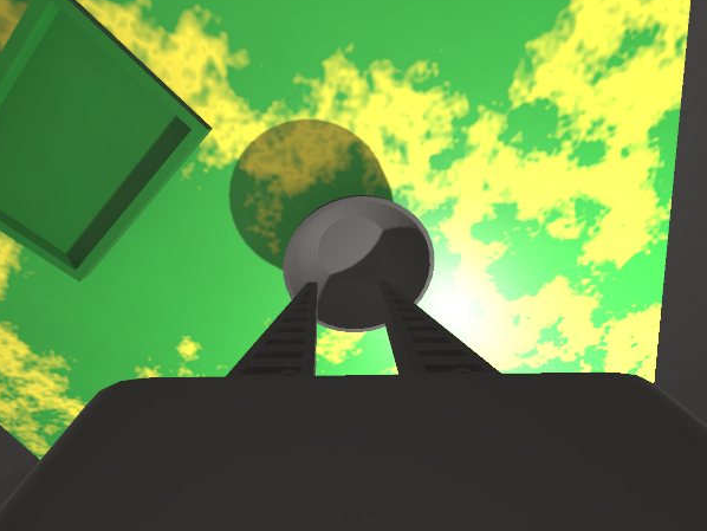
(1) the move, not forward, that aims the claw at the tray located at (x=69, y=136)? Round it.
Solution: The planar move that aligns the end effector with the tray located at (x=69, y=136) is 7 inches left and 2 inches up.
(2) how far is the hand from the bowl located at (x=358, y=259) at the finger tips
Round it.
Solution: The bowl located at (x=358, y=259) lies roughly 4 inches from the fingertips.
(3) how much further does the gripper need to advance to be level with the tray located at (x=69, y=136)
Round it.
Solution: The gripper's remaining advance to be level with the tray located at (x=69, y=136) is 4 inches.
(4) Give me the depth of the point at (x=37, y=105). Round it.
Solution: The range from the camera to the point at (x=37, y=105) is 7 inches.
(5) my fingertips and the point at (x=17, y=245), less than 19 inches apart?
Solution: yes
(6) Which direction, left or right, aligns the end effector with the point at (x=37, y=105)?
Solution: In the photo, the point at (x=37, y=105) is found to the left of the gripper.
